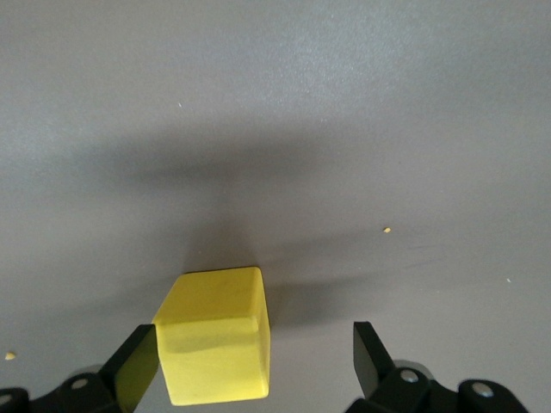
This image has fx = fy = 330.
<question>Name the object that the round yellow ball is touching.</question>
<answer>It's a block, not a ball; it appears to touch the left black gripper finger.</answer>
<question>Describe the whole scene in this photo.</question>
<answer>A yellow block with rounded edges sits on a plain grey surface, next to the left of two black gripper fingers at the bottom of the view. A few tiny crumbs or specks are scattered on the surface, and soft shadows fall behind the block.</answer>
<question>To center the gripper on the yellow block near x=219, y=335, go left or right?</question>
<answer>left</answer>
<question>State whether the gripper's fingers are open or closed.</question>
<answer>Open</answer>
